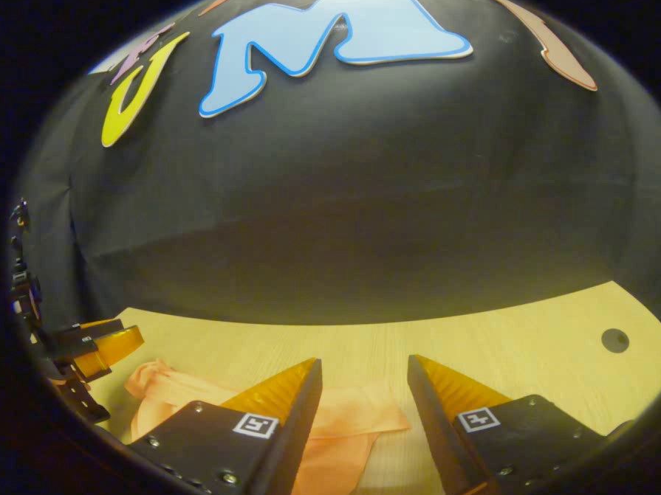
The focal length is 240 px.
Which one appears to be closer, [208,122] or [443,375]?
[443,375]

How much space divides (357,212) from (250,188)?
12.4cm

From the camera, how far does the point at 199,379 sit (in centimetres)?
22.9

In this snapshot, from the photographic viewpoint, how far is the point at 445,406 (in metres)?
0.068

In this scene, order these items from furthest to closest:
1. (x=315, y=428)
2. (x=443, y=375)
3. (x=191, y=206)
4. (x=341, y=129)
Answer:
(x=191, y=206) → (x=341, y=129) → (x=315, y=428) → (x=443, y=375)

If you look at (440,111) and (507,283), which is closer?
(440,111)

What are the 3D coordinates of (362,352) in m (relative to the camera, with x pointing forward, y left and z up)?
(0.250, -0.035, -0.140)

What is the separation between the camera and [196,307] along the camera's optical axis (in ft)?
1.197

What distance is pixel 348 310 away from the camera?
293 mm

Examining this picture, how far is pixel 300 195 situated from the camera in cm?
24.1

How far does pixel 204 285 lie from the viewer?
13.07 inches

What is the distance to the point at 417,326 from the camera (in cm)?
27.4

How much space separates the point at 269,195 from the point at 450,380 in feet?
0.806

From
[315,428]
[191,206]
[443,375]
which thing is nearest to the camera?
[443,375]

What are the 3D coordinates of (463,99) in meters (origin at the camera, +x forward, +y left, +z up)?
(0.163, -0.123, 0.170)

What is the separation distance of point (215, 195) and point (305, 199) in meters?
0.121

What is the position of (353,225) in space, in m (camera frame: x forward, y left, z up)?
(0.242, -0.023, 0.026)

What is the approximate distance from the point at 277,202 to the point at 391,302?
189mm

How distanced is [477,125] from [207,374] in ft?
1.487

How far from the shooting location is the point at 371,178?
21.9cm

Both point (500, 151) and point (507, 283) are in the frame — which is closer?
point (500, 151)

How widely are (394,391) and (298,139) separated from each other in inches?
11.90

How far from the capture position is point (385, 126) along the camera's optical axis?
195 mm
